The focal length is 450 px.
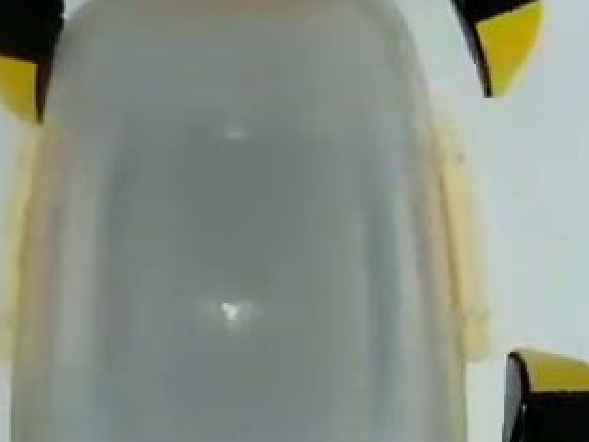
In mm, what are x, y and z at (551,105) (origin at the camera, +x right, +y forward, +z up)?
(143, 215, 57)

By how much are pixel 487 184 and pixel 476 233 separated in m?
0.03

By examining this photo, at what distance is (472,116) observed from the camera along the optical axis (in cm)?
20.7

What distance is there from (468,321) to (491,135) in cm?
9.0

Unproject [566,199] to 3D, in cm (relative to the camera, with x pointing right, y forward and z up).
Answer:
(13.8, 19.9, 0.5)

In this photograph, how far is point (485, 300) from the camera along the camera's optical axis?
7.14 inches

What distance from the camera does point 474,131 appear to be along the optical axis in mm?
204

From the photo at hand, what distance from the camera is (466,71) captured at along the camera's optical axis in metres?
0.21

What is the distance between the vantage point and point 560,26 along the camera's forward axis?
0.769 ft

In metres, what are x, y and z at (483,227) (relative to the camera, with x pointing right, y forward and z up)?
(0.084, 0.191, -0.005)

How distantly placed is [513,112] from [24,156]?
24.0 cm

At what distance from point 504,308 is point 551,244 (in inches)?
1.62

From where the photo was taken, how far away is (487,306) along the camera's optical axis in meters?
0.18

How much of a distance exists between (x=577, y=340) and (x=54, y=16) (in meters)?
0.24

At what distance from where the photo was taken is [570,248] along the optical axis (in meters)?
0.19

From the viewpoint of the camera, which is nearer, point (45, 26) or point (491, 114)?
point (45, 26)

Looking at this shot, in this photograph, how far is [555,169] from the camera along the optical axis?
8.00 inches

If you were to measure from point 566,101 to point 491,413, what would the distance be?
0.17m

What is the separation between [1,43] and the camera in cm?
9.7
